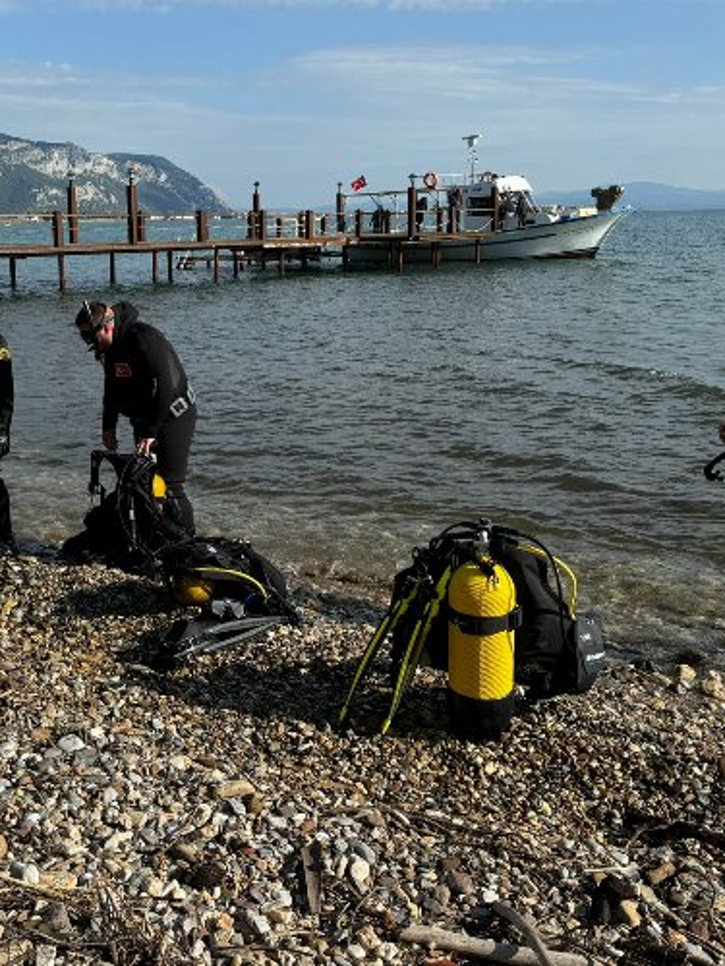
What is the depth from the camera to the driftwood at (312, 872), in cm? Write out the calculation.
Edges: (309, 840), (313, 915)
True size across the line of sight ≈ 26.7 cm
Apparent size = sqrt((313 - 309)^2 + (915 - 840)^2) = 75 px
Focal length ≈ 1040 px
Depth = focal length * true size / apparent size = 1040 * 26.7 / 75 = 370.2 cm
